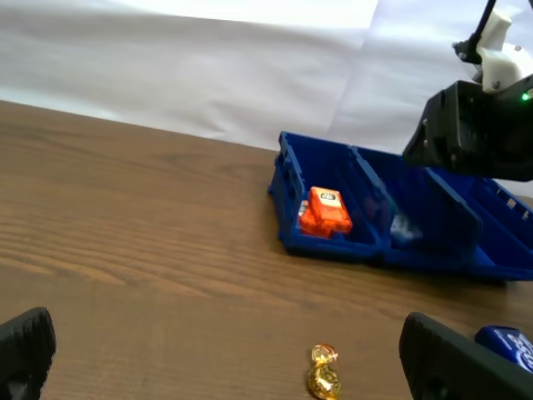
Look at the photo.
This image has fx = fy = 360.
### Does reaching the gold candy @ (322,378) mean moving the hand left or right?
Right for the gold candy @ (322,378).

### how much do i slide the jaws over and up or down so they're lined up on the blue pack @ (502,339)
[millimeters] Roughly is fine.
The move is 236 mm right and 172 mm down.

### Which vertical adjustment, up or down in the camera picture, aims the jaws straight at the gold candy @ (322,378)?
Move down in the image.

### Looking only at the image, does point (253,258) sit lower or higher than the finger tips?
Point (253,258) is higher in the image.

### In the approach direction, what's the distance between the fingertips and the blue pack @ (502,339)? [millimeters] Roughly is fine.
Approx. 169 mm.

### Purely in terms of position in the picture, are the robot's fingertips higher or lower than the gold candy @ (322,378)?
In the picture, the robot's fingertips appear higher than the gold candy @ (322,378).

